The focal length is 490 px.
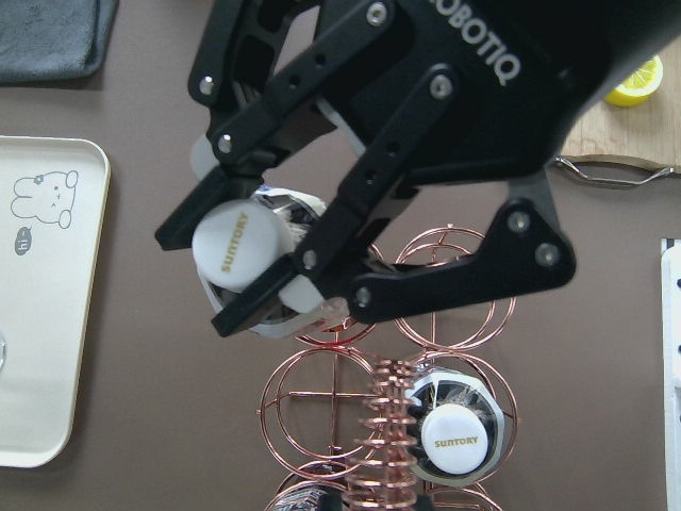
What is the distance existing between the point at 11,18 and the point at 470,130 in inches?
23.18

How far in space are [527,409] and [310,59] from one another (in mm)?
399

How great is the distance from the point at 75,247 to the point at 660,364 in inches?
22.01

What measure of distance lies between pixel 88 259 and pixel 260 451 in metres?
0.244

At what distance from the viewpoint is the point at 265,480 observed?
435mm

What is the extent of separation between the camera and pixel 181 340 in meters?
0.460

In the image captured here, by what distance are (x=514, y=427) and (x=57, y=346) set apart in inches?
16.64

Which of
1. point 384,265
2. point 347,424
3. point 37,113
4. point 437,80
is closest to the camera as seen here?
point 437,80

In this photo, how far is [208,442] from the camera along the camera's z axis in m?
0.442

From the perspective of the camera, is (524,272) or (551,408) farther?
(551,408)

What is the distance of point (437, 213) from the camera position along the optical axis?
0.481m

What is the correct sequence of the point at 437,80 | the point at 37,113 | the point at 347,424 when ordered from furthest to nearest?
the point at 37,113 → the point at 347,424 → the point at 437,80

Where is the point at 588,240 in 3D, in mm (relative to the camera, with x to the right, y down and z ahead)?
(238, -18, 474)

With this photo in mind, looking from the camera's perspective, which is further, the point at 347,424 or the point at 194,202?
the point at 347,424

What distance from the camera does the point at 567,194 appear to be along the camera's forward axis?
0.483 m

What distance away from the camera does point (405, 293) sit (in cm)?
14.8

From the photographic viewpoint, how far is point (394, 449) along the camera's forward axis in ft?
1.158

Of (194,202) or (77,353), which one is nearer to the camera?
(194,202)

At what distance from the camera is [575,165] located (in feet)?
1.601

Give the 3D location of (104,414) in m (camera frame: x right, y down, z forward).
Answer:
(-0.214, 0.142, 0.448)

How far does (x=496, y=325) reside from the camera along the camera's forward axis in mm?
460

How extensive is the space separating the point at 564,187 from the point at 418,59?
40.3 cm

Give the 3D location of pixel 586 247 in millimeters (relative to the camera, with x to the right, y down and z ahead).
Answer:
(235, -10, 473)
